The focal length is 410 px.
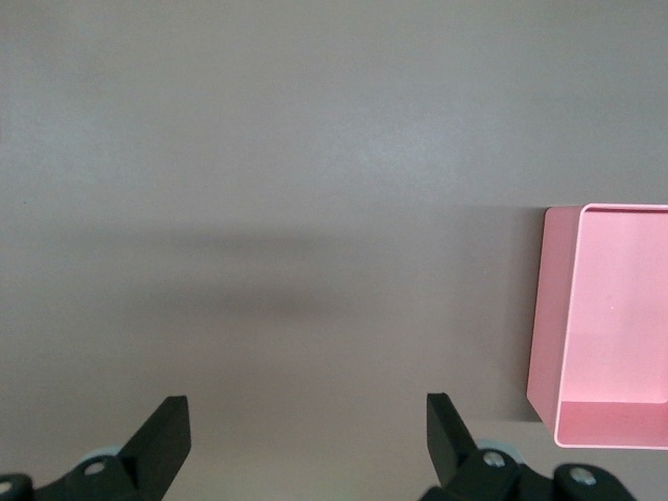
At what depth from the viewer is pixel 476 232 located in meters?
0.585

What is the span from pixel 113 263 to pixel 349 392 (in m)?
0.404

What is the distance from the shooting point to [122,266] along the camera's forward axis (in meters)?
0.594

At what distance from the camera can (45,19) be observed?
543 mm

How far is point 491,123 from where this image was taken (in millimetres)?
562

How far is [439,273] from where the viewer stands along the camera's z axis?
595 millimetres

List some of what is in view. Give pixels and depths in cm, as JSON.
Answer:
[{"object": "bin", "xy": [616, 333], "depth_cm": 60.4}]

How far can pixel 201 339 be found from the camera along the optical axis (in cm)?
61.0

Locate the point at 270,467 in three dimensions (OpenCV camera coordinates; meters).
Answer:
(-0.105, 0.343, 0.640)

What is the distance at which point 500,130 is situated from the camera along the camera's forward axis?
56.3 cm

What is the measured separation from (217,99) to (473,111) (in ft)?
1.167

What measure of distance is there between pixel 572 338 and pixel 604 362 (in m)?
0.066

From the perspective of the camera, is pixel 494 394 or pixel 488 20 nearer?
pixel 488 20

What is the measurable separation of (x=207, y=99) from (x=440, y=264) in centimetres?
40.6

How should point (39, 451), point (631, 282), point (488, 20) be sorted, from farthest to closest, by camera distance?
point (39, 451) → point (631, 282) → point (488, 20)

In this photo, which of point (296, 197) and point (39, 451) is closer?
point (296, 197)

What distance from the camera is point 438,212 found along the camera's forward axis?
0.581m

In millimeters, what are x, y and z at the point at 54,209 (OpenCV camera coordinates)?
(-409, -62, 581)
